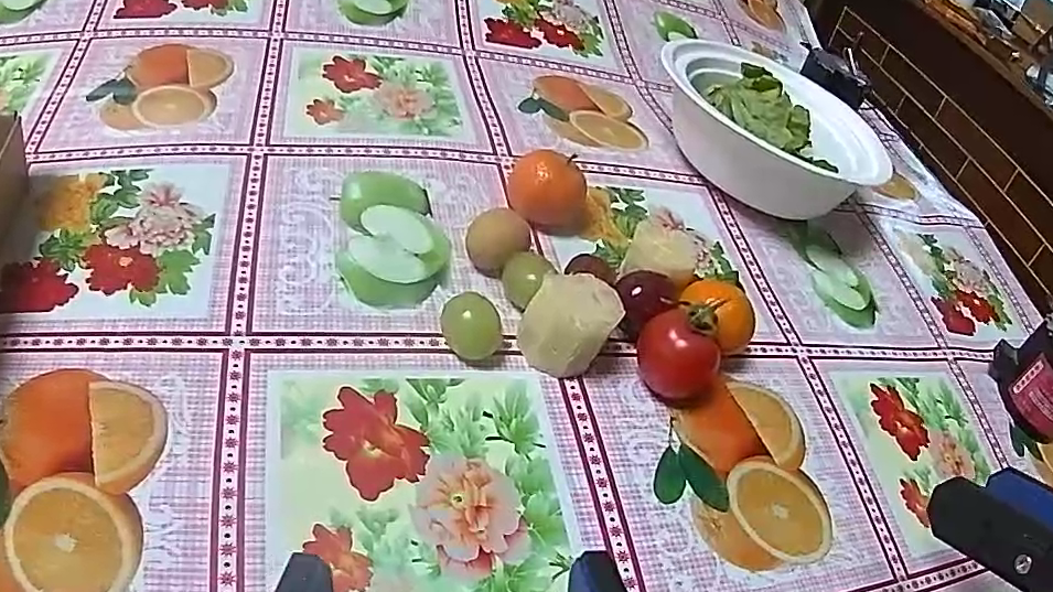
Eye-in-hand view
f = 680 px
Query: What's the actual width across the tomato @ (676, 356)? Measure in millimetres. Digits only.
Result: 33
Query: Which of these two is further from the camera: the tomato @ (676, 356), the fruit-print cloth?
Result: fruit-print cloth
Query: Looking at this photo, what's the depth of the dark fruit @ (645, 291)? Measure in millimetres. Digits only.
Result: 257
